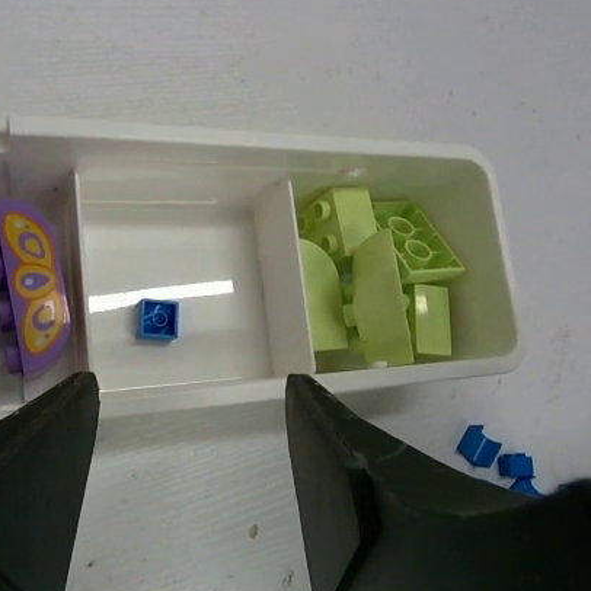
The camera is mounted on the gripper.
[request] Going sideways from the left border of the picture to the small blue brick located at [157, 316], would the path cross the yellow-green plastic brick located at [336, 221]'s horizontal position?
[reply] No
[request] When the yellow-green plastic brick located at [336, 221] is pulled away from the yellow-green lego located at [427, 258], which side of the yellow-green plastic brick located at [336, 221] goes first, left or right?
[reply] Left
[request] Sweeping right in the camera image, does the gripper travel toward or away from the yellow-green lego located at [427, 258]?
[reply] Toward
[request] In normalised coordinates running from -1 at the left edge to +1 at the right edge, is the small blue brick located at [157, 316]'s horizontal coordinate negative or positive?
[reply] Negative
